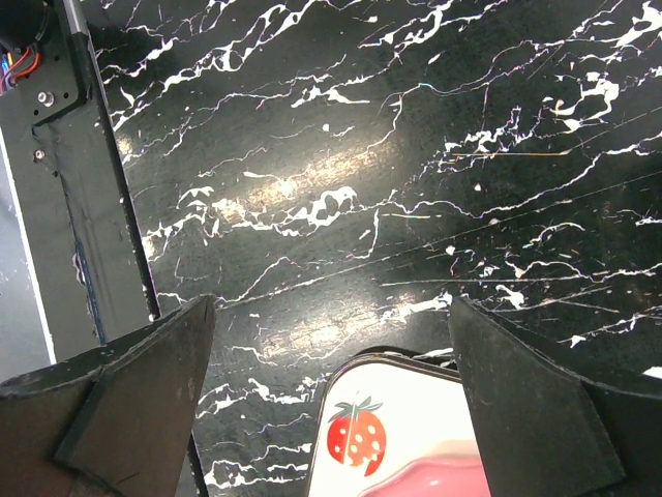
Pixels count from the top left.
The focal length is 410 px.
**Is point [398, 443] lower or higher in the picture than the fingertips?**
In the picture, point [398, 443] appears lower than the fingertips.

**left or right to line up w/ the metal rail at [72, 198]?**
It's left for the metal rail at [72, 198].

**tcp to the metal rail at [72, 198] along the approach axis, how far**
0.213 metres.

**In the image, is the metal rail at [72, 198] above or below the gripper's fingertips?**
In the image, the metal rail at [72, 198] is above the gripper's fingertips.

